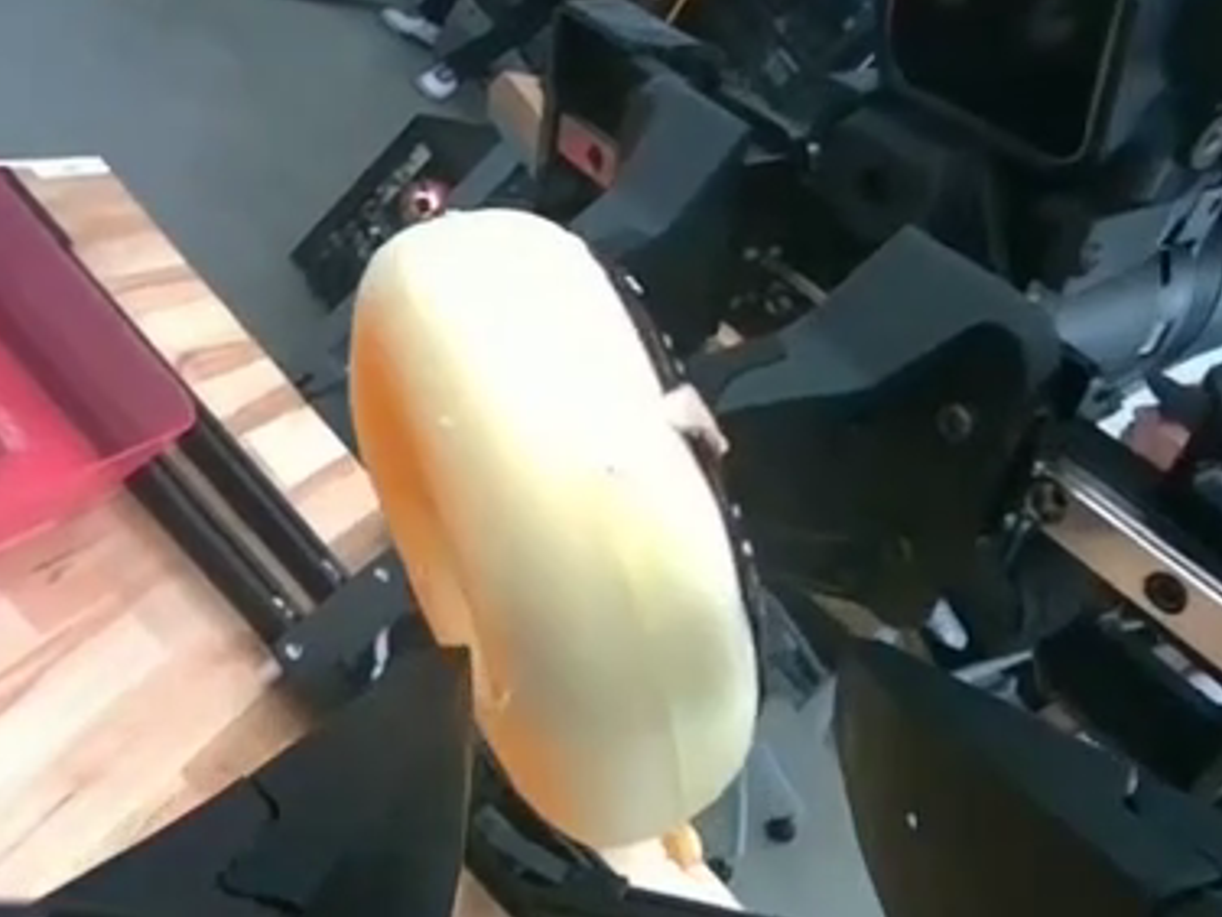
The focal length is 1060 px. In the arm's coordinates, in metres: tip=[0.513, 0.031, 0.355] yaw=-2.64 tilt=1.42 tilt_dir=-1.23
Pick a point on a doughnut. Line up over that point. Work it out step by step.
Doughnut: pixel (560, 528)
Going straight down, the gripper lands at: (669, 689)
Error right in the image ≈ -0.018 m
Error up in the image ≈ 0.008 m
Image right, in the arm's axes = (cos(yaw), sin(yaw)) = (cos(-2.64), sin(-2.64)) = (-0.877, -0.481)
Image up, in the arm's axes = (-sin(yaw), cos(yaw)) = (0.481, -0.877)
Move = error right * image right + error up * image up = -0.018 * (-0.877, -0.481) + 0.008 * (0.481, -0.877) = (0.020, 0.002) m
Target = tip + move = (0.513, 0.031) + (0.020, 0.002) = (0.533, 0.033) m
Length of the move = sqrt(0.020^2 + 0.002^2) = 0.02010 m
Lined up to begin with (within 0.02 m)? 0.02010 >= 0.02, so no
